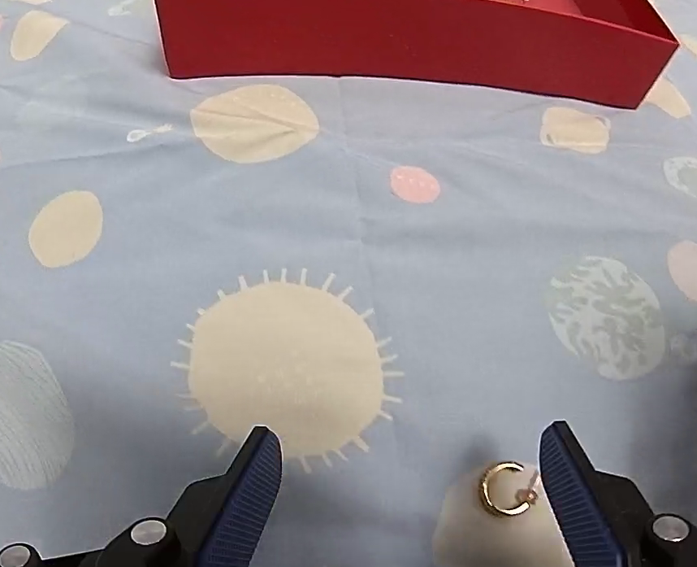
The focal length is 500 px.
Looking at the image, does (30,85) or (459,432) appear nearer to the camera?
(459,432)

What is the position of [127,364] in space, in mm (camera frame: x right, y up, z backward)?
(-71, -25, -148)

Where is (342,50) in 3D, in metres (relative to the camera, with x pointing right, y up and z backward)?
(-0.005, 0.100, -0.200)

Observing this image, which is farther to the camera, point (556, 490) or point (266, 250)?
point (266, 250)

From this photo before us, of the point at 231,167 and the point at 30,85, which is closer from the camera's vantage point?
the point at 231,167

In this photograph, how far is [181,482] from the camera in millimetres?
132

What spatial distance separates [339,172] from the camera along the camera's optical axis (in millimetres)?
187

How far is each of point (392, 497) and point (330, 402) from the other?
34 mm

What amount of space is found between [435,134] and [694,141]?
15.3cm

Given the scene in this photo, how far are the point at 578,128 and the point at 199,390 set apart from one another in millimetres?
196

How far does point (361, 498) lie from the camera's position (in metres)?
0.134

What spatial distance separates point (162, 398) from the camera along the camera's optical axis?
14.4 cm

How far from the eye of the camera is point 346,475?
0.448 ft

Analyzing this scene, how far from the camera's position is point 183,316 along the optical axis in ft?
0.516

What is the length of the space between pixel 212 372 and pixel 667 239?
188mm

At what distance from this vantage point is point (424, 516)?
13.1 cm

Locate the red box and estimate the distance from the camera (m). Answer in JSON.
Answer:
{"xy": [407, 40], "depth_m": 0.195}

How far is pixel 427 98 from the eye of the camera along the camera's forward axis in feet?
0.688
